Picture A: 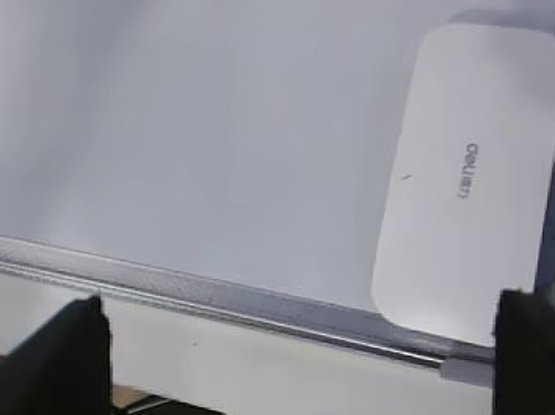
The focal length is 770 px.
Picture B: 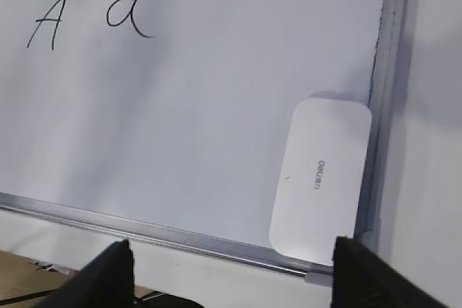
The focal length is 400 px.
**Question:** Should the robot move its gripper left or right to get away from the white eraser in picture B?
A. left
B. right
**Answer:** A

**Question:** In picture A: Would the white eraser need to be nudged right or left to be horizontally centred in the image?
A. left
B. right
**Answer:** A

